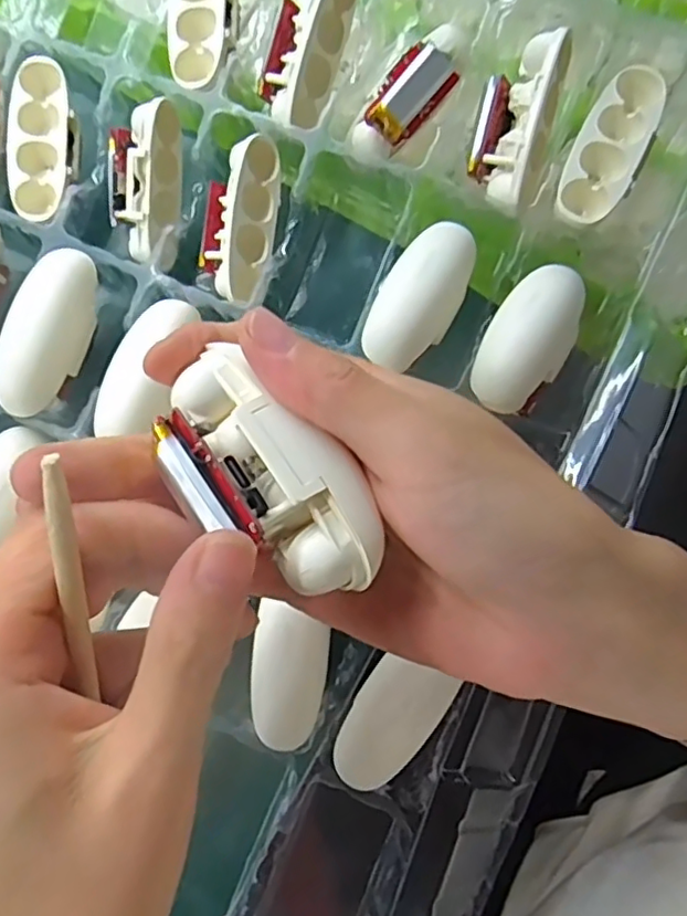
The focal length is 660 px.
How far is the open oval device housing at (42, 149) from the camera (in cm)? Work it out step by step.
Endpoints: (42, 55), (42, 223)
Real size ≈ 6.9 cm
Size in pixels = 223 − 55 = 168 px
Depth = focal length × real size / size in pixels = 660 × 6.9 / 168 = 27.1 cm
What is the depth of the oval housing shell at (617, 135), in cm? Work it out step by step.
Endpoints: (649, 66), (574, 223)
Real size ≈ 6.3 cm
Size in pixels = √((649 − 574)² + (223 − 66)²) = 174 px
Depth = focal length × real size / size in pixels = 660 × 6.3 / 174 = 23.9 cm
